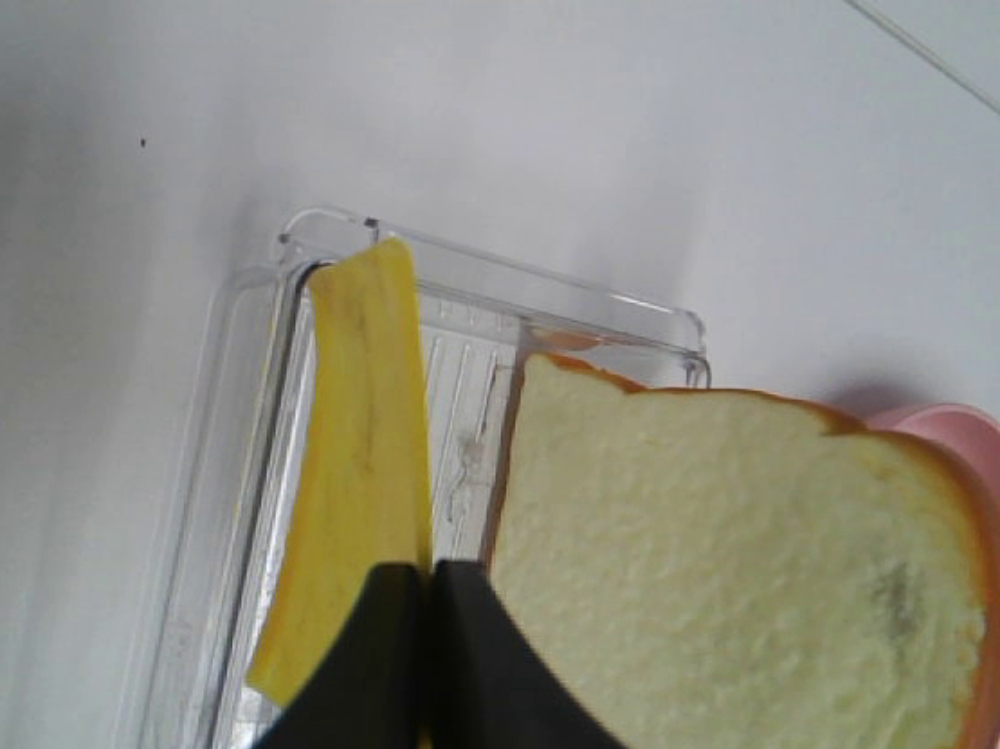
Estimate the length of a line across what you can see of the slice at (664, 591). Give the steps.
Actual span: about 12.8 cm
Edge pixels: (494, 557), (978, 654)
Span in the image = sqrt((978 - 494)^2 + (654 - 557)^2) = 494 px
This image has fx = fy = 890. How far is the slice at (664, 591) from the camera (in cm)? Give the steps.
Distance from the camera = focal length * actual span / span in the image = 890 * 12.8 / 494 = 23.1 cm
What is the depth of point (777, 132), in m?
0.337
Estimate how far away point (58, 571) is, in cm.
21.5
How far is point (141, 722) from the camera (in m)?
0.231
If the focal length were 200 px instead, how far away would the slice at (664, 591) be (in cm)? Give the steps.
Distance from the camera = focal length * actual span / span in the image = 200 * 12.8 / 494 = 5.2 cm
